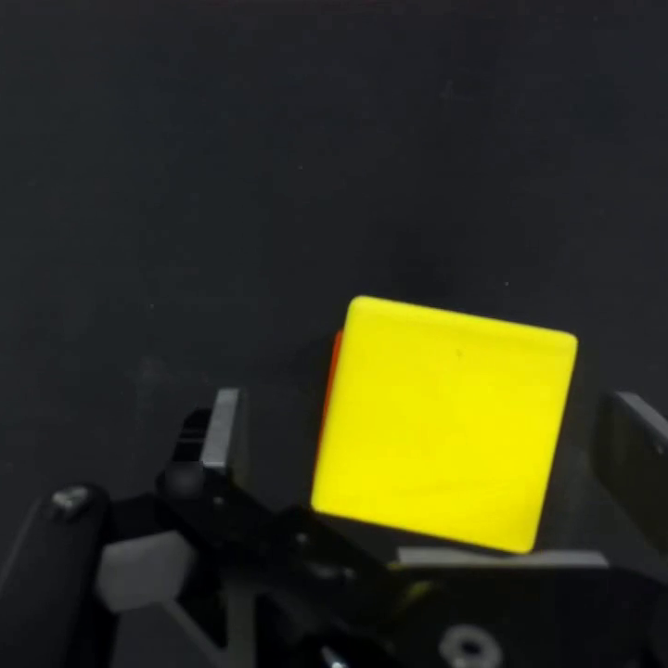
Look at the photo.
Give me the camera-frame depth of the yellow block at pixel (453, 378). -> 16.7 cm
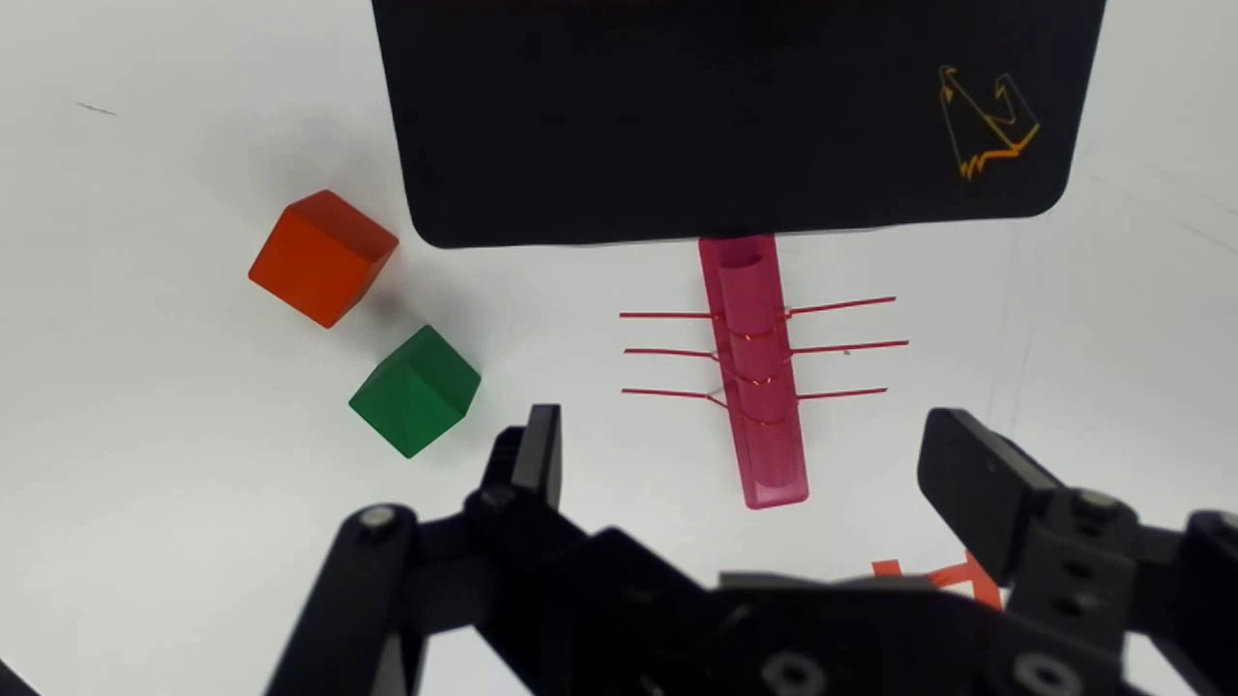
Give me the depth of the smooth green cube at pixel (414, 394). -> 40.1 cm
